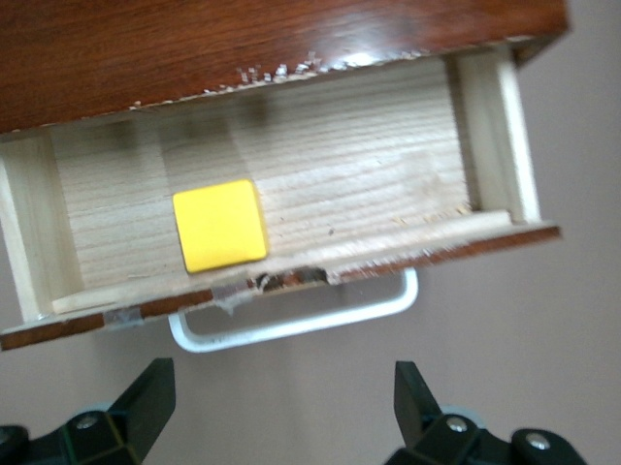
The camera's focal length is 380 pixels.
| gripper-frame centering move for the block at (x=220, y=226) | Left 4 centimeters, then up 6 centimeters. |
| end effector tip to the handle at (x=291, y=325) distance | 9 centimeters. |
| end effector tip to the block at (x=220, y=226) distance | 10 centimeters. |
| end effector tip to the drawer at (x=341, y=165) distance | 16 centimeters. |
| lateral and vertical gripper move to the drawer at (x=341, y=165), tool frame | Right 3 centimeters, then up 10 centimeters. |
